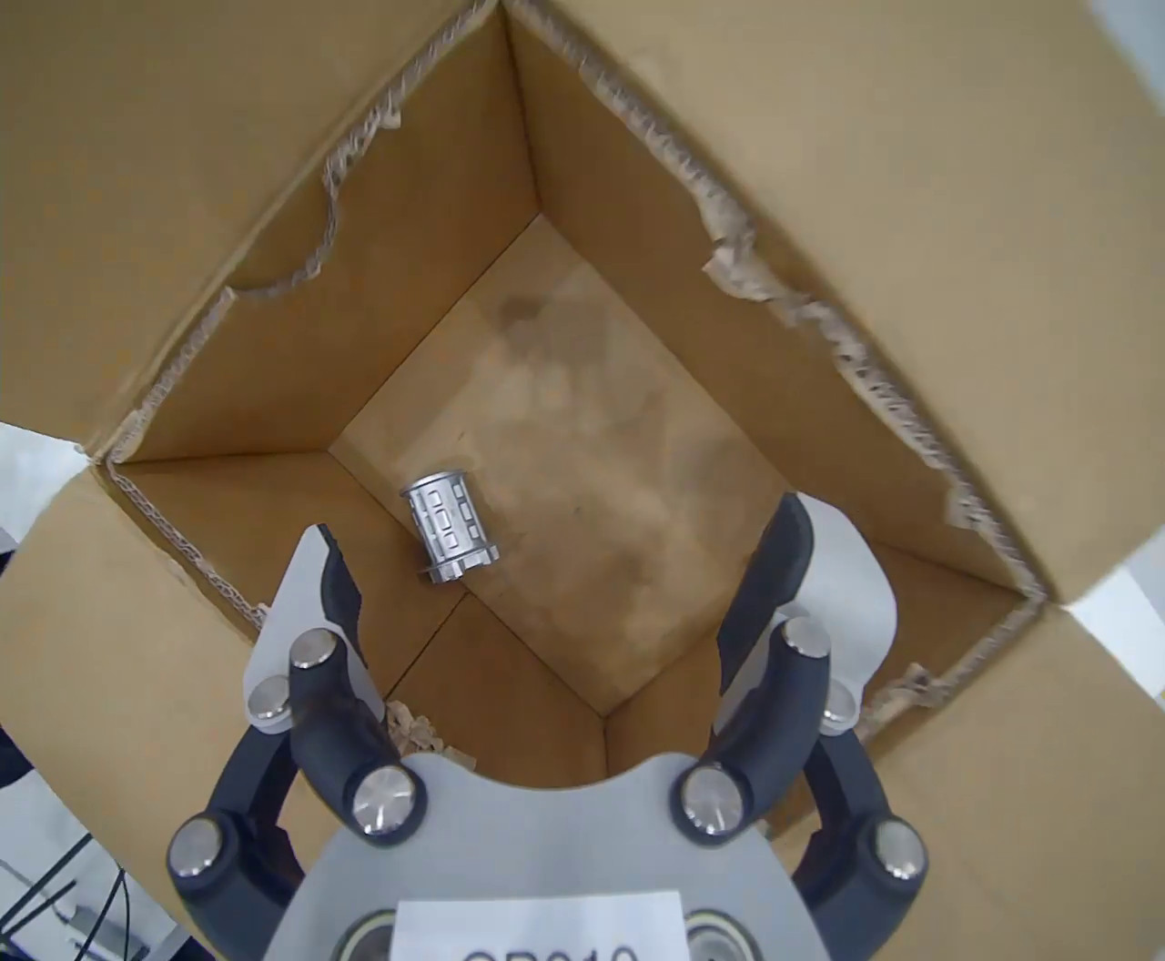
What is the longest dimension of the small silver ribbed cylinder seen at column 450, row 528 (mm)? 67 mm
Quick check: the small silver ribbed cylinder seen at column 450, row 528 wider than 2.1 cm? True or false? true
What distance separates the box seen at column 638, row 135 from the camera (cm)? 14.4 cm
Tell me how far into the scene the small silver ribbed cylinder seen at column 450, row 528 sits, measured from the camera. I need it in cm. 28.5 cm
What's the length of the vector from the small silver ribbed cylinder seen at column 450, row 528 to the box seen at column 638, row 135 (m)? 0.230 m
